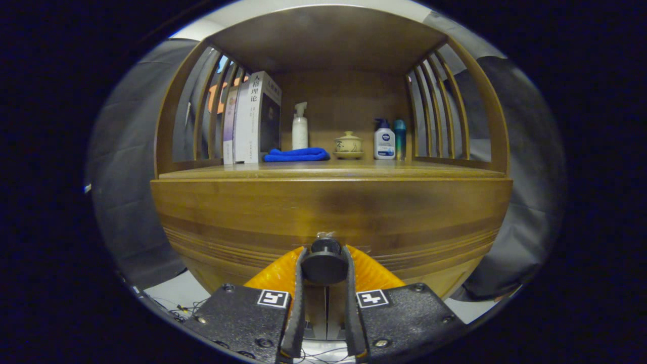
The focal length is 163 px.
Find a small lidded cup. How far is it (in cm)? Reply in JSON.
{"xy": [348, 145], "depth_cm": 39.8}
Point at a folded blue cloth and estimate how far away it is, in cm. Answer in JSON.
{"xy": [296, 154], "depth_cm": 34.1}
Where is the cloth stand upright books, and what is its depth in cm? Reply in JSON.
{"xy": [257, 118], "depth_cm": 30.7}
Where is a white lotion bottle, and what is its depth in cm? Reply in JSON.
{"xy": [384, 140], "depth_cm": 43.0}
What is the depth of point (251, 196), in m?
0.132
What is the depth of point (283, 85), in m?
0.437
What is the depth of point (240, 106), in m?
0.303
